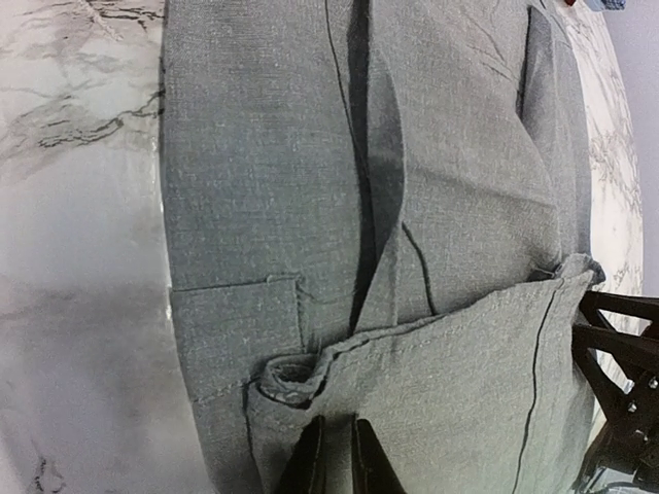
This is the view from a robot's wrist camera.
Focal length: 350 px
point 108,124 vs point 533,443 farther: point 533,443
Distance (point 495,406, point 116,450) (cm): 14
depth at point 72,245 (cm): 6
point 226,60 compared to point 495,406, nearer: point 226,60
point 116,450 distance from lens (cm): 7
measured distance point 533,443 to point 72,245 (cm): 22
